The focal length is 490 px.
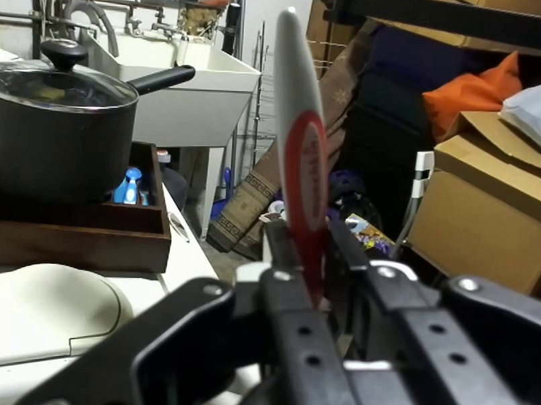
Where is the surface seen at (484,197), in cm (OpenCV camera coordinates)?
(69.3, -1.8, 170.9)

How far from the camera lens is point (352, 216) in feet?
7.493

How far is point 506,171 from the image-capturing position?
65.84 inches

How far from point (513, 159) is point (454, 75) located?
523 mm

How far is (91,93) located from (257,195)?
6.670 feet

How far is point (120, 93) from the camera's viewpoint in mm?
590

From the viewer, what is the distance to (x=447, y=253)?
186.2 centimetres

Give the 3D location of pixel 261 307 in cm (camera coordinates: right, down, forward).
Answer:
(-0.3, 2.6, 12.2)

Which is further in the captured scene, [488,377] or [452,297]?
[452,297]

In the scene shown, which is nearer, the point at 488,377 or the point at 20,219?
the point at 488,377

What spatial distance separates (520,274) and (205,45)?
164.7 centimetres

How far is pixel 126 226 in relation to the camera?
24.10 inches

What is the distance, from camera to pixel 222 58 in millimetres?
2310

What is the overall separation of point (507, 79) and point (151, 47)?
1.450 meters

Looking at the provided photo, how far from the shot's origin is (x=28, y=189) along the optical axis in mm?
539

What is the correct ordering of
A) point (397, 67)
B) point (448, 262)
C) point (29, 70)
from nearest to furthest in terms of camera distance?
point (29, 70) < point (448, 262) < point (397, 67)

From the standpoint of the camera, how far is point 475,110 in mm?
1886

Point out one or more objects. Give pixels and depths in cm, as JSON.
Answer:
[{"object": "lidded pot", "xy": [52, 136], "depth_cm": 51.2}, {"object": "brown tray", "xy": [32, 236], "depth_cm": 52.2}]
